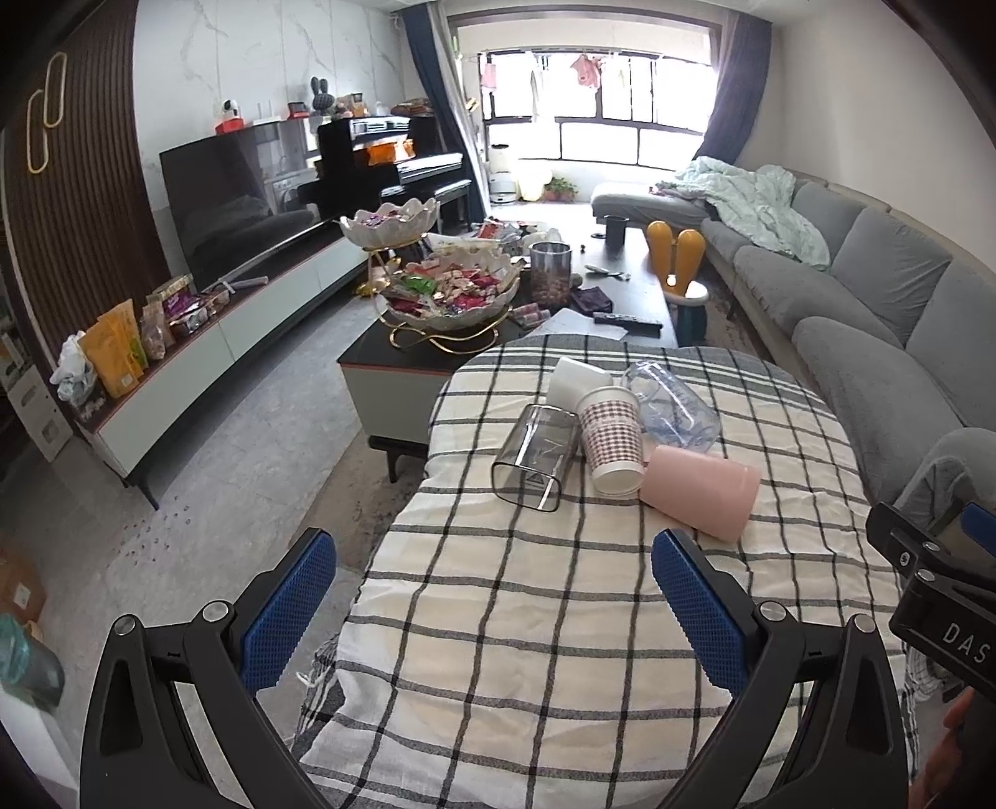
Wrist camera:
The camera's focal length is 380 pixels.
the paper cup at column 607, row 411 camera depth (centimeters) = 36.4
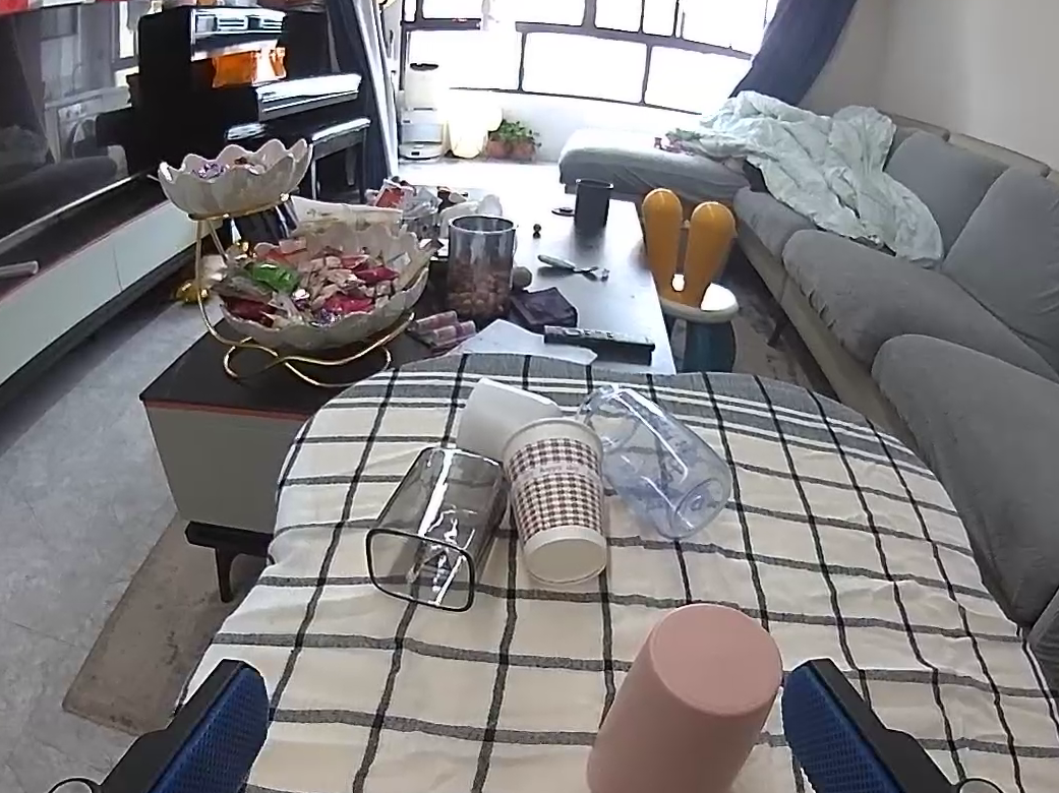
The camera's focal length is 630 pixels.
the white cup at column 494, row 410 camera depth (centimeters) = 43.5
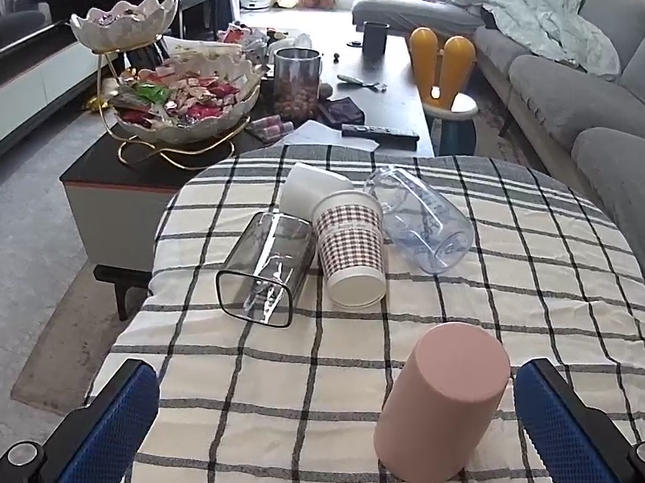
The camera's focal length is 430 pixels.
the paper cup at column 347, row 217 camera depth (centimeters) = 39.4
